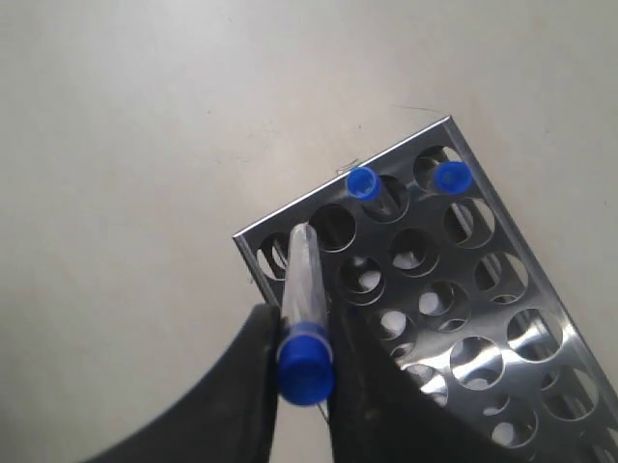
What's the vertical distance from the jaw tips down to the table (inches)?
6.7 in
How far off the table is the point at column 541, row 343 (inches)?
3.3 in
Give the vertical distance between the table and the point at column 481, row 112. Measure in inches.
0.0 in
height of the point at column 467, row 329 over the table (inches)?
3.4 in
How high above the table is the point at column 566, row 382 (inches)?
3.3 in
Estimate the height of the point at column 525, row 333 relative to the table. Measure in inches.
3.3 in
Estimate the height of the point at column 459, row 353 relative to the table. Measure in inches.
3.3 in
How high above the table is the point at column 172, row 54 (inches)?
0.0 in
